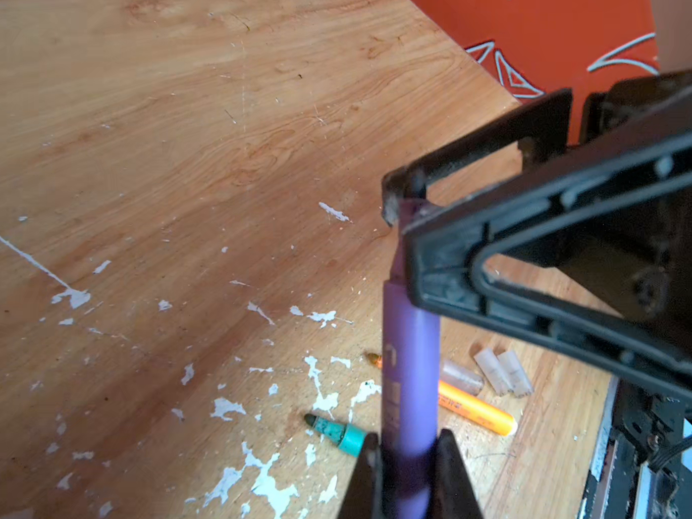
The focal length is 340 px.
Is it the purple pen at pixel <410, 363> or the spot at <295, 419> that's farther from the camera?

The spot at <295, 419> is deeper.

